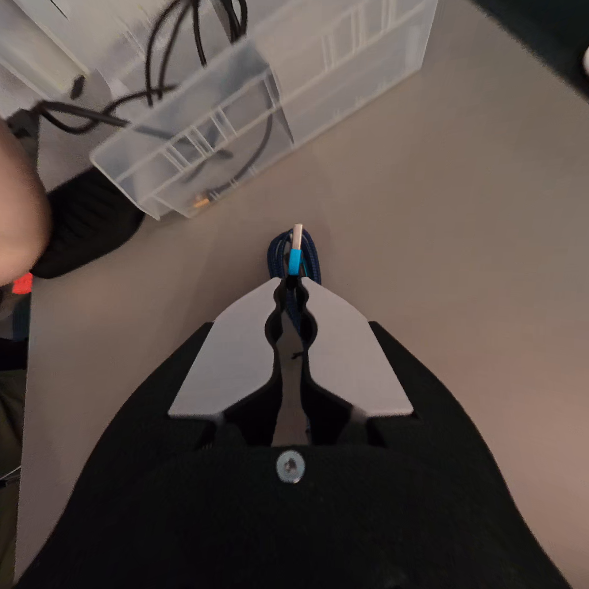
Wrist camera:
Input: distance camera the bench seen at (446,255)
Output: 0.181 m
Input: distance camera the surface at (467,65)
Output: 0.213 m
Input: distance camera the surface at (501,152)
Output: 0.187 m
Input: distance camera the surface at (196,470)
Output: 0.050 m
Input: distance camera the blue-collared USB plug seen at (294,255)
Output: 0.134 m
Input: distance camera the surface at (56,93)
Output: 1.798 m
